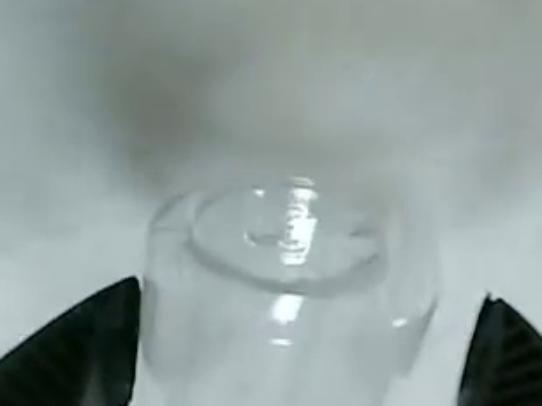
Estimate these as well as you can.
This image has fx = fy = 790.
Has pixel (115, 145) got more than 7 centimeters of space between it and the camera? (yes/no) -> yes
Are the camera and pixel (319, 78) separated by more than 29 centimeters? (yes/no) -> no
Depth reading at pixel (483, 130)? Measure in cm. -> 14.5
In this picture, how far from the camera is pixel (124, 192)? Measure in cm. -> 14.8
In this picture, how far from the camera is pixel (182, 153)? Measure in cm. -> 14.6
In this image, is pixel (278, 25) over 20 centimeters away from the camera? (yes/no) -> no
